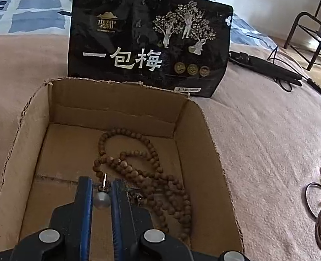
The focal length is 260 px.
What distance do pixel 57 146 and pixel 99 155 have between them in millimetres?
46

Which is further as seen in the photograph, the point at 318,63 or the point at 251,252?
the point at 318,63

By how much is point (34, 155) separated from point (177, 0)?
26.4 cm

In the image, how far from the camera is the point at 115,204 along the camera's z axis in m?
0.10

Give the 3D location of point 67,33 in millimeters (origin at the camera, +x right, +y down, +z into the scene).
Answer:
(-180, -195, 469)

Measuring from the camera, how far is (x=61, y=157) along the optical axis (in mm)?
250

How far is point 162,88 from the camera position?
0.37 m

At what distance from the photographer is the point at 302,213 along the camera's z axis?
0.30 m

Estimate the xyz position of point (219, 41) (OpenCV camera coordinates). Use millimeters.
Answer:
(94, -131, 370)

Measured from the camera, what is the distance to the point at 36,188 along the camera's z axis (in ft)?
0.72

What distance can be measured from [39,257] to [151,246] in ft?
0.12

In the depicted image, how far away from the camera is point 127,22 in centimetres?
31.7

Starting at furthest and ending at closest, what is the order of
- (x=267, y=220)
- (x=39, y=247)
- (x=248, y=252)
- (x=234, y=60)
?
(x=234, y=60) → (x=267, y=220) → (x=248, y=252) → (x=39, y=247)

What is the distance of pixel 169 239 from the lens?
82 mm

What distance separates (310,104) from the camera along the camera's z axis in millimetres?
541

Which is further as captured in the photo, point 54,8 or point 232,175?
point 54,8

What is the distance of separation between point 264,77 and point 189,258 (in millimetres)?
559

